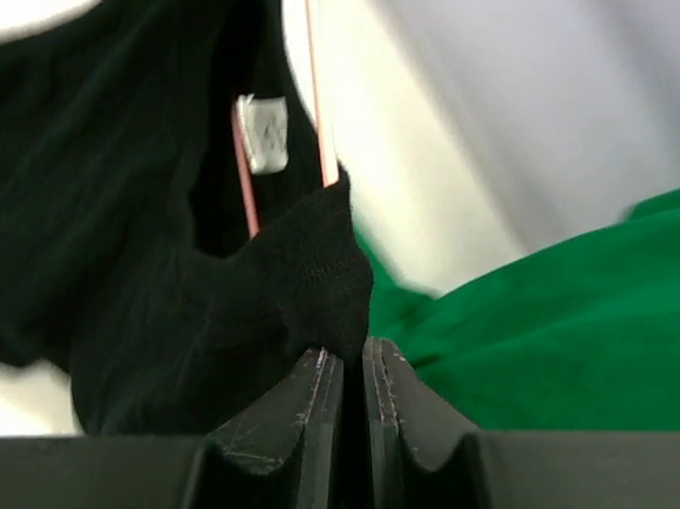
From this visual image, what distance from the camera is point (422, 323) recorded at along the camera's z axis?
487mm

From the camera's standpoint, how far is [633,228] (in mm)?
385

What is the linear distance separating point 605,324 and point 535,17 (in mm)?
345

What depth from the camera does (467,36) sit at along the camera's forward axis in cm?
62.2

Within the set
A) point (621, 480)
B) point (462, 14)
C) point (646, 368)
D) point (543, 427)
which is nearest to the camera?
point (621, 480)

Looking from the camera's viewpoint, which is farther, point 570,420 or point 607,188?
point 607,188

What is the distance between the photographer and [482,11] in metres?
0.59

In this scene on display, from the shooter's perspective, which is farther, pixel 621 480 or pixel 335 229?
pixel 335 229

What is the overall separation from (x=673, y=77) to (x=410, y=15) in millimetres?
332

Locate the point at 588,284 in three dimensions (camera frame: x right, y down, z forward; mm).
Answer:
(184, 22, 394)

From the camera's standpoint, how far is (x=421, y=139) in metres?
0.63

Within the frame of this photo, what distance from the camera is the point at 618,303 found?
35.5 cm

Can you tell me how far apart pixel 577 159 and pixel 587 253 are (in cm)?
19.2

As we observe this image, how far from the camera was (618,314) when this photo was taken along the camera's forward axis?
34.9 centimetres

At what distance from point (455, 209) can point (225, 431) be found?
553 millimetres

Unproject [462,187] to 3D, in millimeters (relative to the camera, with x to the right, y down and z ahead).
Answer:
(141, -77, 623)

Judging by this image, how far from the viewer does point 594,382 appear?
349 millimetres

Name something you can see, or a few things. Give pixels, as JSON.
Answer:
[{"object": "neck label", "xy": [263, 133]}]
